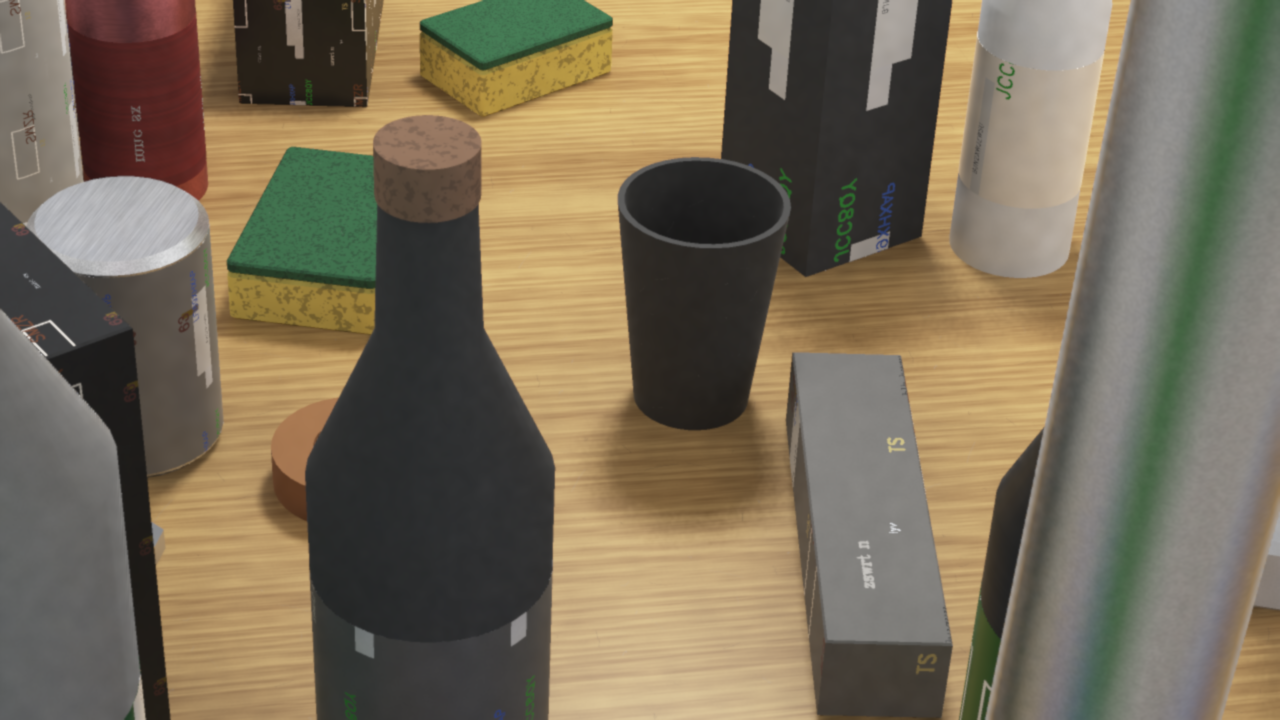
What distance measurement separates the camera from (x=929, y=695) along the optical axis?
90.8 cm

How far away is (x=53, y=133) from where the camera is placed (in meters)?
1.09

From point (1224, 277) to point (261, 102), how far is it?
90.3 centimetres

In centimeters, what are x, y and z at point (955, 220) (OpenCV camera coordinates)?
(15.6, -6.9, 118.3)

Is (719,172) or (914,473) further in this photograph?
(719,172)

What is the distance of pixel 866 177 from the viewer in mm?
1152

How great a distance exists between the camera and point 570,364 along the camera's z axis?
109.7cm

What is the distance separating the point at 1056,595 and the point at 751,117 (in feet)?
2.25

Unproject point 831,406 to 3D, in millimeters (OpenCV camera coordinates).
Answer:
(81, 20, 1013)

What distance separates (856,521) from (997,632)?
22.3 cm

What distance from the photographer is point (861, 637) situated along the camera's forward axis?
35.21 inches

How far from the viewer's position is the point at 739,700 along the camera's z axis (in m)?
0.92

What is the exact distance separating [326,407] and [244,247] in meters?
0.12

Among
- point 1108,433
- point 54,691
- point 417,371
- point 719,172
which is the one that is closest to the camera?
point 1108,433

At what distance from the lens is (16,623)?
62.4 centimetres

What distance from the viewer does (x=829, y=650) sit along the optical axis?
35.21 inches
